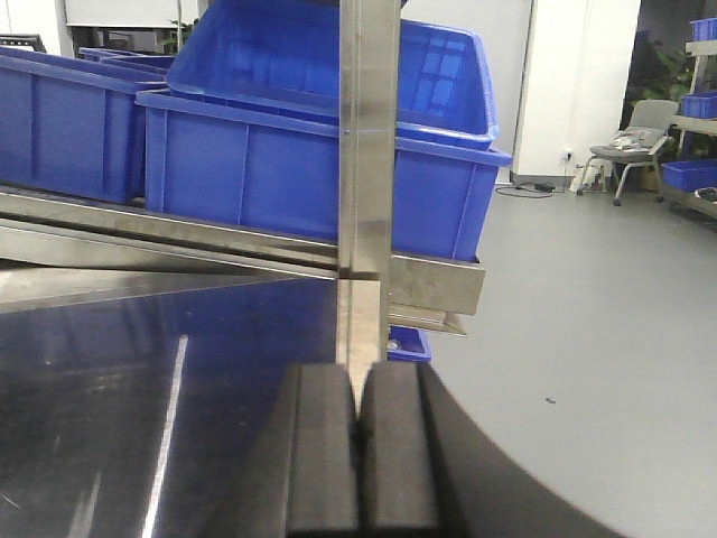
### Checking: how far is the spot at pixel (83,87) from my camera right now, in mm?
709

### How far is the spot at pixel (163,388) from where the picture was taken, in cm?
43.3

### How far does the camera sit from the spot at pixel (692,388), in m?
1.983

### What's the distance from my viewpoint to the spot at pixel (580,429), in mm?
1763

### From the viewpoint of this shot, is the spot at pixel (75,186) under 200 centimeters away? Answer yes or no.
yes

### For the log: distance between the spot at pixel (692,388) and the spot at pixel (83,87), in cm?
211.3

